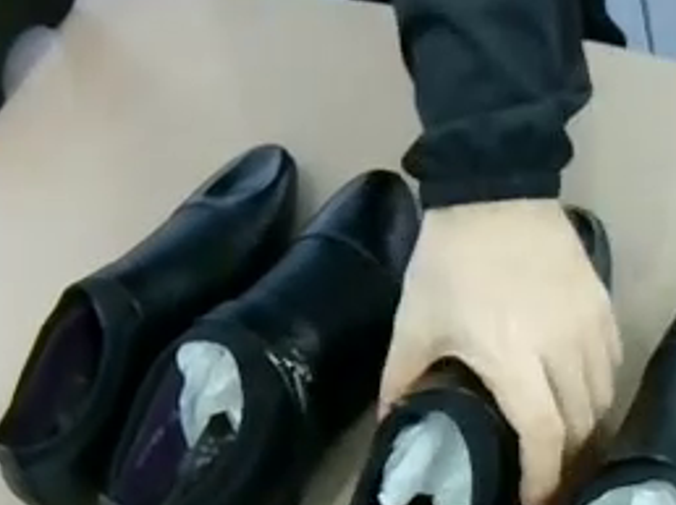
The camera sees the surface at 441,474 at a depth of 42 cm.
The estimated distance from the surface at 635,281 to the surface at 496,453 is 17 cm.
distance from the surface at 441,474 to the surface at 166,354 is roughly 16 cm
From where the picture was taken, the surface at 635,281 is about 52 cm away.
